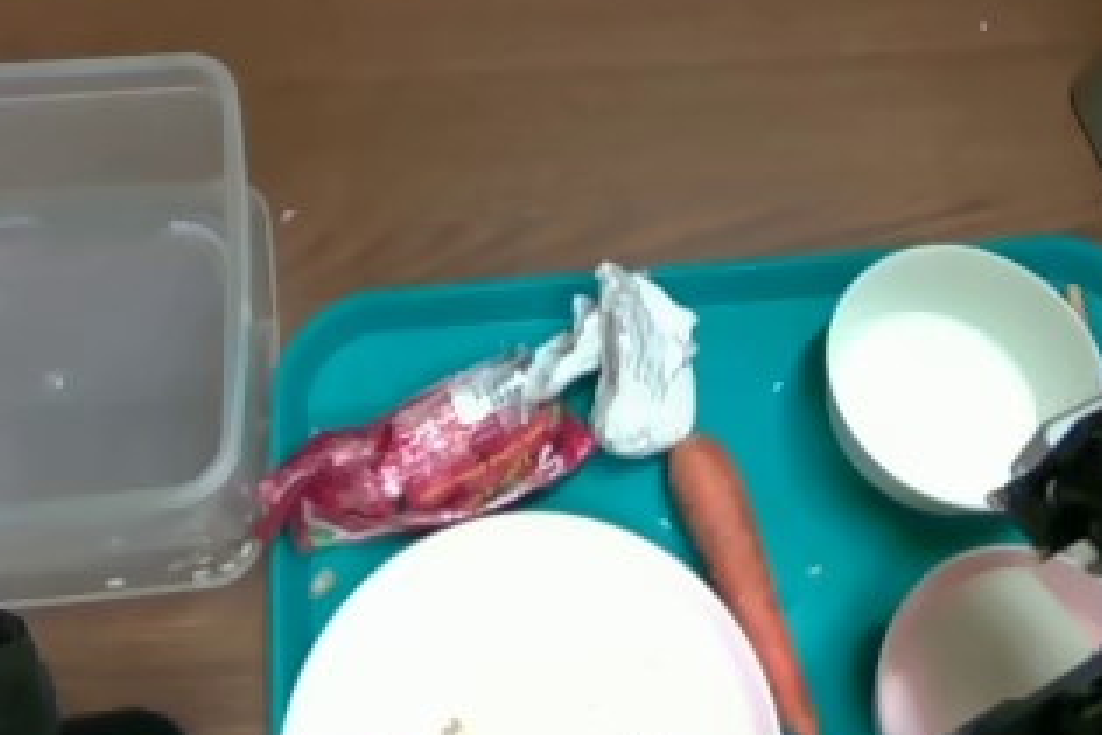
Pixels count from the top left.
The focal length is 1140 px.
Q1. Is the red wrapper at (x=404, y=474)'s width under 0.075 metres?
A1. yes

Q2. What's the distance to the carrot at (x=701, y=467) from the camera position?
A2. 47.0 centimetres

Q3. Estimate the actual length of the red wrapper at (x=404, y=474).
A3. 13.2 centimetres

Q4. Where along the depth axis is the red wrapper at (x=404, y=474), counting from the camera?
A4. 46.3 centimetres

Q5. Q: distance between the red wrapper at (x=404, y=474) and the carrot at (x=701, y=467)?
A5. 12.2 centimetres

